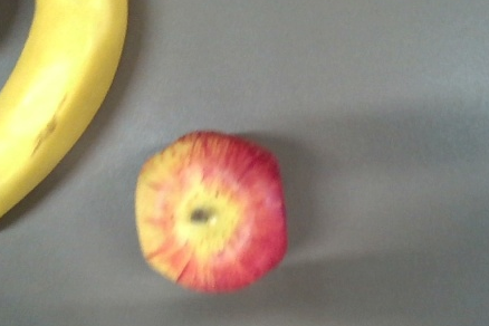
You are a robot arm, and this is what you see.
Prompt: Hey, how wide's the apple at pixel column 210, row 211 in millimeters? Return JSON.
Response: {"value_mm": 59}

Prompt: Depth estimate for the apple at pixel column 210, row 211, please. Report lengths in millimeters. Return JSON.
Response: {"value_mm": 169}

